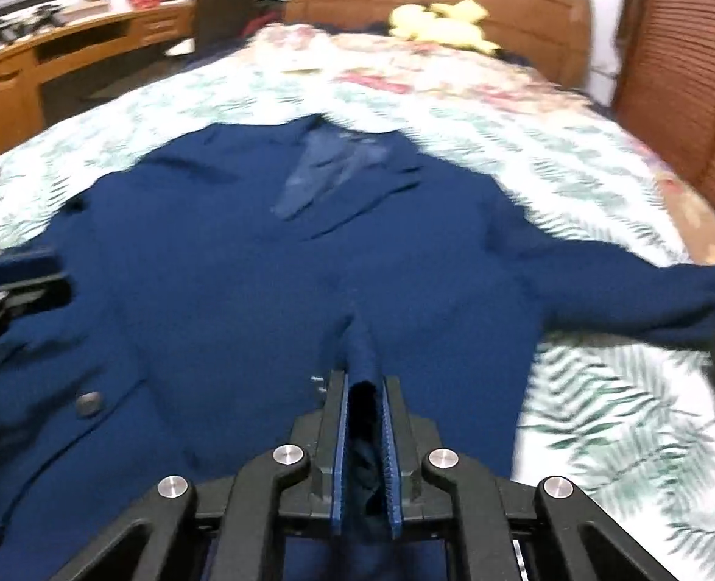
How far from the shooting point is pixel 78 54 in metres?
0.893

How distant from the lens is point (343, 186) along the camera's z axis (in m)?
0.389

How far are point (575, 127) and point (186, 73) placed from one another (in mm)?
1047

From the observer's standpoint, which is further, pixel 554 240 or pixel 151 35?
pixel 151 35

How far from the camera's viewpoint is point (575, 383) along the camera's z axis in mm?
233

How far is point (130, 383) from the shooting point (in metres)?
0.185

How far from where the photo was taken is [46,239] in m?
0.283

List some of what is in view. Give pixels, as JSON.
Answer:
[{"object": "wooden desk", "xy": [19, 65]}]

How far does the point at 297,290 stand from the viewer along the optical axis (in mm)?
263

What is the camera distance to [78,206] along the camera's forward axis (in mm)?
322

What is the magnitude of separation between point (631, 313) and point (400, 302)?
0.206 m

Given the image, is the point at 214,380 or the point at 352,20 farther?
the point at 352,20

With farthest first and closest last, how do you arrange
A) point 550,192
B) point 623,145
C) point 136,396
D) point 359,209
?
1. point 623,145
2. point 550,192
3. point 359,209
4. point 136,396

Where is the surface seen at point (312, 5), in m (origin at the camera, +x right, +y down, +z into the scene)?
(-0.222, -1.387, 1.433)

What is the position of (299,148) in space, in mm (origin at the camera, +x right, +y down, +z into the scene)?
(-75, -184, 460)

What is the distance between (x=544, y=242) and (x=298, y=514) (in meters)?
0.322

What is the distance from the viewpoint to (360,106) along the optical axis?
0.652m

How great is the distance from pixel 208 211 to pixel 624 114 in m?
1.531
